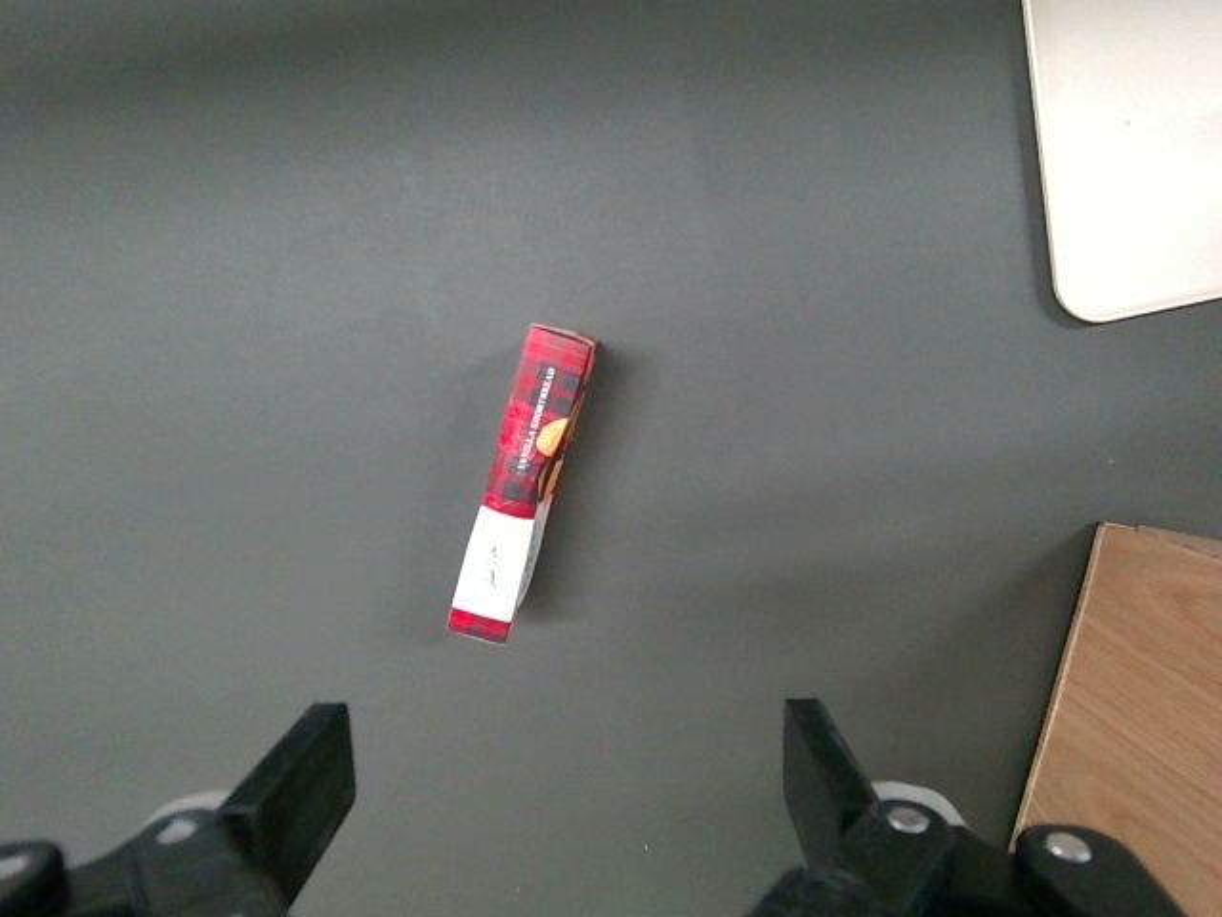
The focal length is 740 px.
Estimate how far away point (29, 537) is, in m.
0.57
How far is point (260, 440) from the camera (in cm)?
55.9
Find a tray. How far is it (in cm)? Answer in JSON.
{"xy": [1138, 153], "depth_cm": 51.7}
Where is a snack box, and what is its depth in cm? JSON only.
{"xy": [526, 509], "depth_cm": 48.2}
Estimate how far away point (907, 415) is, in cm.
54.9
